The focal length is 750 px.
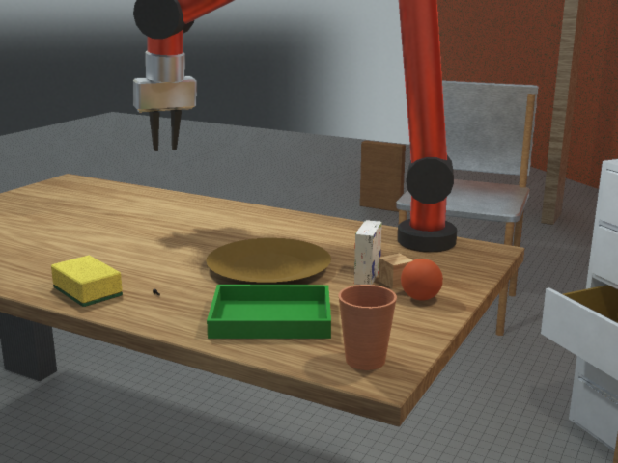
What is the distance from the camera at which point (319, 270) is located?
4.207 ft

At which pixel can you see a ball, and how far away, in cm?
(421,279), 117.1 cm

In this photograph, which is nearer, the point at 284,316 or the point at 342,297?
the point at 342,297

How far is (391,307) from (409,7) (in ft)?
1.96

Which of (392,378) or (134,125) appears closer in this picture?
(392,378)

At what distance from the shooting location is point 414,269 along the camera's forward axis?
3.868 ft

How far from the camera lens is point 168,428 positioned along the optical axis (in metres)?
2.17

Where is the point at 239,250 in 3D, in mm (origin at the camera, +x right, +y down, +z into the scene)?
(-128, 35, 1394)

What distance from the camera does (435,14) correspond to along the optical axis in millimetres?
1320

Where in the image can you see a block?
(392, 269)

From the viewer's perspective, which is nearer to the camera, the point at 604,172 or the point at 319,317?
the point at 319,317

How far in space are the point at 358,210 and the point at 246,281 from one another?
9.645 feet

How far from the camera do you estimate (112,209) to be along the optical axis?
5.477 feet

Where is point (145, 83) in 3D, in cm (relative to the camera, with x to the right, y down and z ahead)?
(-30.6, -27.7, 141.0)

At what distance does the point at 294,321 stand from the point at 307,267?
262mm

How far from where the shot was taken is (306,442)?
6.907 ft

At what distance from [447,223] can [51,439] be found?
4.344 ft

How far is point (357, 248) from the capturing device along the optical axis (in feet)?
4.10

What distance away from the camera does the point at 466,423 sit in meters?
2.19
